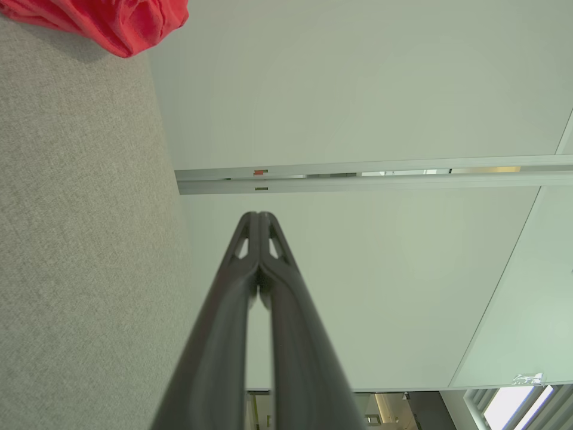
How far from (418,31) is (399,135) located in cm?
22.1

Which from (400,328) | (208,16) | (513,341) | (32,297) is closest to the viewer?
(32,297)

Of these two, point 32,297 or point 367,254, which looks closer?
point 32,297

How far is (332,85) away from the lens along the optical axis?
665 millimetres

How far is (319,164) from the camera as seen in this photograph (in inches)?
30.02

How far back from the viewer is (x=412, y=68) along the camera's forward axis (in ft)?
2.163

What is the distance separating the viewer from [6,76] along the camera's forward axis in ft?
0.453

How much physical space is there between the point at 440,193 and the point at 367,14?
0.488m

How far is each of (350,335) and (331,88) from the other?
86.1 centimetres

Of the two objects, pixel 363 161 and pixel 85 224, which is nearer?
pixel 85 224

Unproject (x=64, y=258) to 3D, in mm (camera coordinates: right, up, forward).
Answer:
(-153, -31, 183)

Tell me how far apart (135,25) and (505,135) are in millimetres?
852

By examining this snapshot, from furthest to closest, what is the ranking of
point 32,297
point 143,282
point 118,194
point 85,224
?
1. point 143,282
2. point 118,194
3. point 85,224
4. point 32,297

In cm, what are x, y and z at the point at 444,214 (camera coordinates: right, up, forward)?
(43.9, 0.2, 86.8)

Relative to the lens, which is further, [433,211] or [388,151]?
[433,211]

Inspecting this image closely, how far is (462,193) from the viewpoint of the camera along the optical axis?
839mm

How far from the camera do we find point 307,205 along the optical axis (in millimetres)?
824

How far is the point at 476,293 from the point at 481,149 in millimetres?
522

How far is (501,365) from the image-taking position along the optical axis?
129.3 centimetres

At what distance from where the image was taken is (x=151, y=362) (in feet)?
1.034

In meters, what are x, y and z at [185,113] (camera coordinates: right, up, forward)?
(-0.241, 0.245, 0.667)

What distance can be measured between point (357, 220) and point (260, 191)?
0.287 m

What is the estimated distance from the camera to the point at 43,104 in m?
0.165
